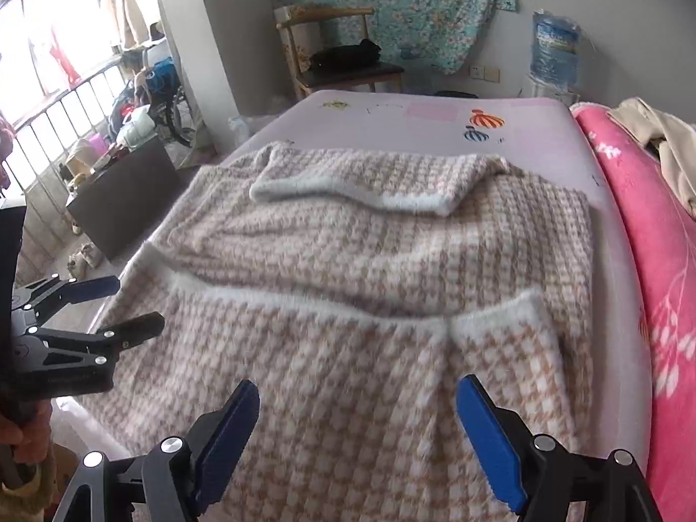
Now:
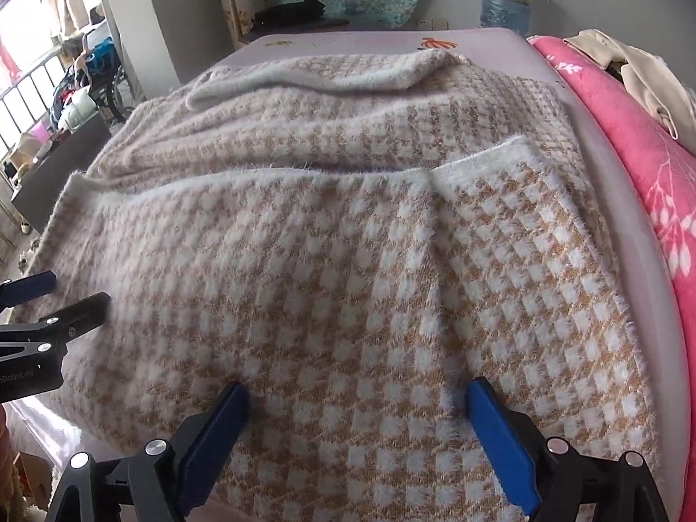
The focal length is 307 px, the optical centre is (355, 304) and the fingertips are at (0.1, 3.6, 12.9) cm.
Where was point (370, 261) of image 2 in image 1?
[392, 395]
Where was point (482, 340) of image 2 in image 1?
[460, 459]
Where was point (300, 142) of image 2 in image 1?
[350, 283]
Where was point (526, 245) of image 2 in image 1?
[512, 390]
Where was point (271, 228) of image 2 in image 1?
[326, 362]
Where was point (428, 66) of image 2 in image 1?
[468, 185]
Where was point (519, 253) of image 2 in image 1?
[505, 395]
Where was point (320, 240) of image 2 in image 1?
[360, 375]
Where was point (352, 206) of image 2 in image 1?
[386, 348]
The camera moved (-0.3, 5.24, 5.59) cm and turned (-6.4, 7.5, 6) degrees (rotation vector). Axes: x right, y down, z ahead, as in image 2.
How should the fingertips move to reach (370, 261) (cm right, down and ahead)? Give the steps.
Match in image 1: (392, 395)
Lens distortion: small
With the camera's turn undone = (392, 395) rotated by (6.4, -7.5, -6) degrees = (358, 356)
Shift in y = 356 - 261 = 95 px
Pixels from centre = 356 - 304 = 52 px
Depth = (focal length · move down - pixels from centre · move ahead) / shift = (307 · 5.24 - 52 · 5.59) / 95 = (1608.68 - 290.68) / 95 = 1318 / 95 = 13.9 cm
Right of the camera = (x - centre x) · depth / focal length = (370 - 355) · 13.9 / 307 = 0.7 cm
Down from the camera = (y - centre y) · depth / focal length = (261 - 304) · 13.9 / 307 = -1.9 cm
From the fingertips = (right, down, depth) - fingertips = (0.7, -1.9, 13.9) - (0.1, 3.6, 12.9) = (0.6, -5.5, 1.0) cm
If I closed now, would that point be between the fingertips? no
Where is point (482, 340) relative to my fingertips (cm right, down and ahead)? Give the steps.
Match in image 1: (460, 459)
Lens distortion: too large to triangulate
Depth by eye ≈ 11.7 cm
Right of the camera ≈ 5.2 cm
Down from the camera ≈ 1.5 cm
From the fingertips = (right, down, depth) - fingertips = (5.2, 1.5, 11.7) - (0.1, 3.6, 12.9) = (5.1, -2.1, -1.2) cm
If I closed now, would that point be between the fingertips? no
